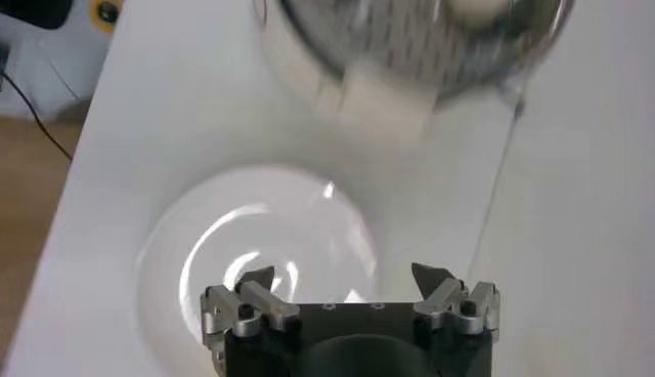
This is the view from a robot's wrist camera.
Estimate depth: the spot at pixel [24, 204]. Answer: 100.4 cm
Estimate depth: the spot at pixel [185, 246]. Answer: 40.9 cm
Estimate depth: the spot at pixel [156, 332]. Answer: 40.5 cm
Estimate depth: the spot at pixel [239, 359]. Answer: 13.3 cm
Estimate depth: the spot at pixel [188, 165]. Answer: 41.6 cm
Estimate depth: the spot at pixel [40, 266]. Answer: 37.4 cm
